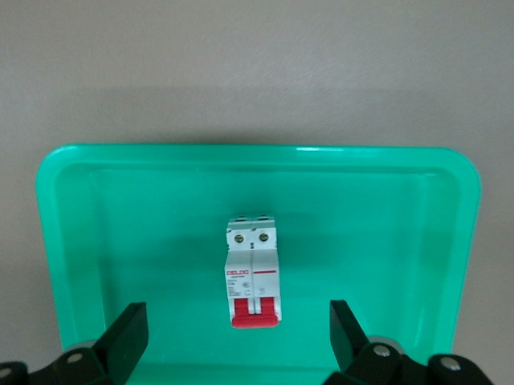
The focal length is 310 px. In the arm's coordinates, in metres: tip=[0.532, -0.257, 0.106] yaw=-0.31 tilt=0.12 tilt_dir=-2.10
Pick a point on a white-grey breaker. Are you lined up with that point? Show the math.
White-grey breaker: pixel (254, 271)
Where the gripper would land: (244, 263)
Gap right in the image ~ 0.007 m
Gap up in the image ~ -0.004 m
Image right, in the arm's axes = (cos(yaw), sin(yaw)) = (cos(-0.31), sin(-0.31)) = (0.952, -0.305)
Image up, in the arm's axes = (-sin(yaw), cos(yaw)) = (0.305, 0.952)
Move = gap right * image right + gap up * image up = 0.007 * (0.952, -0.305) + (-0.004) * (0.305, 0.952) = (0.005, -0.006) m
New position = tip + move = (0.532, -0.257) + (0.005, -0.006) = (0.537, -0.263) m
Distance to move = sqrt(0.005**2 + (-0.006)**2) = 0.008 m
Lined up (within 0.02 m)? 0.008 < 0.02, so yes
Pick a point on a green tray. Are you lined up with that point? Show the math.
Green tray: pixel (361, 225)
Where the gripper would land: (244, 263)
Gap right in the image ~ 0.096 m
Gap up in the image ~ 0.008 m
Image right, in the arm's axes = (cos(yaw), sin(yaw)) = (cos(-0.31), sin(-0.31)) = (0.952, -0.305)
Image up, in the arm's axes = (-sin(yaw), cos(yaw)) = (0.305, 0.952)
Move = gap right * image right + gap up * image up = 0.096 * (0.952, -0.305) + 0.008 * (0.305, 0.952) = (0.094, -0.022) m
New position = tip + move = (0.532, -0.257) + (0.094, -0.022) = (0.626, -0.279) m
Distance to move = sqrt(0.094**2 + (-0.022)**2) = 0.097 m
Lined up (within 0.02 m)? 0.097 >= 0.02, so no
